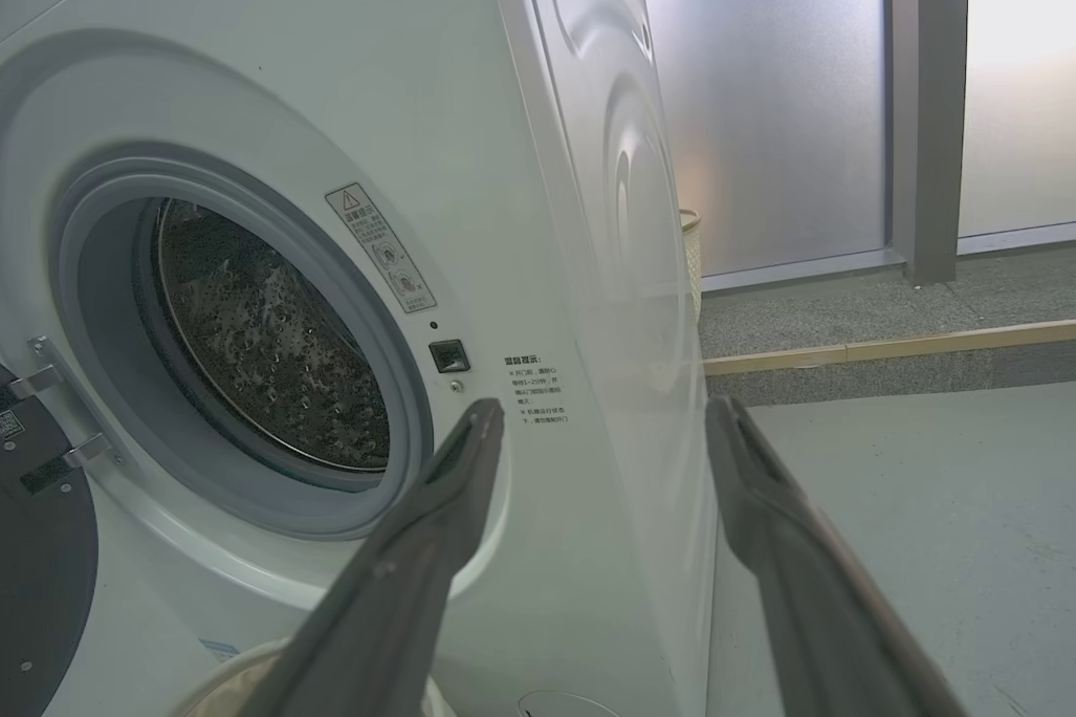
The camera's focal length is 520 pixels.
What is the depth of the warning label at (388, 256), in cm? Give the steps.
Physical size ≈ 7.8 cm
Edge pixels: (341, 189), (425, 308)
Size in the image = √((425 - 341)² + (308 - 189)²) = 146 px
Distance from the camera = focal length · physical size / size in the image = 520 · 7.8 / 146 = 27.8 cm
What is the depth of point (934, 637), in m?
0.51
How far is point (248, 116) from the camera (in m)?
0.27
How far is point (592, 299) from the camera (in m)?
0.28
